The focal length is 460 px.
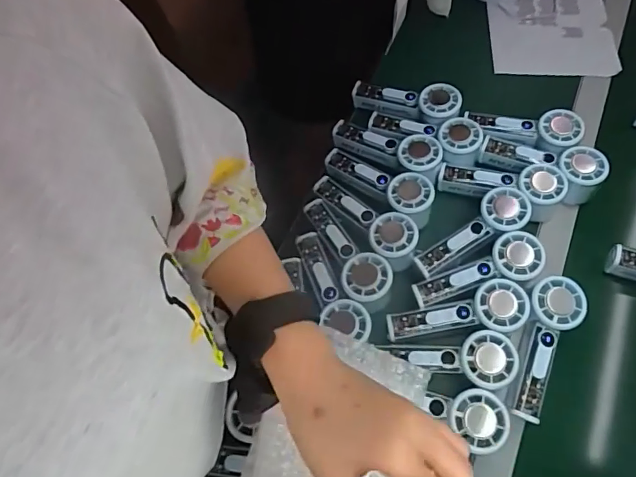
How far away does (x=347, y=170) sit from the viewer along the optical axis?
23.76 inches

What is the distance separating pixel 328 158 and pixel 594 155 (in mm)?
340

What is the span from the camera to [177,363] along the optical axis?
0.22 m

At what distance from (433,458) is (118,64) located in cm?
26.2

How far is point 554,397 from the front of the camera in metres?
0.76

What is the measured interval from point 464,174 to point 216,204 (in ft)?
1.18

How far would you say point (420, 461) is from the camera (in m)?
0.26

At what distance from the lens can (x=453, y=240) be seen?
53.6 centimetres

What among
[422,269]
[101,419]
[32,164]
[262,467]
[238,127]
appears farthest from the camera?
[422,269]

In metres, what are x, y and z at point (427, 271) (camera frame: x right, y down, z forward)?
(0.131, 0.039, 0.540)

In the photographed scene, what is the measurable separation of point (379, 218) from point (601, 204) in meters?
0.45

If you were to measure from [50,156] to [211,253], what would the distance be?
17.7cm

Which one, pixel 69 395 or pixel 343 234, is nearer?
pixel 69 395

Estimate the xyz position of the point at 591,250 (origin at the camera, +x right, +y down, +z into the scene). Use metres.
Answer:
(0.486, 0.021, 0.780)

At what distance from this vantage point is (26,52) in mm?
165

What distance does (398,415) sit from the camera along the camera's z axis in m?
0.28

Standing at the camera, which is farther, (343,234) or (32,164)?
(343,234)

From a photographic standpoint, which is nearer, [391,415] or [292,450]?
[391,415]

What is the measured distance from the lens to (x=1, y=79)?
0.523 feet

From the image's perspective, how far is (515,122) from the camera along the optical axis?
59.2 cm

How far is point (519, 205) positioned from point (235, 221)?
13.96 inches

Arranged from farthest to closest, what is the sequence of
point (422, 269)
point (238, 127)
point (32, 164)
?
point (422, 269), point (238, 127), point (32, 164)

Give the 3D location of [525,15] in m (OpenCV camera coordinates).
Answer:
(0.347, -0.374, 0.719)
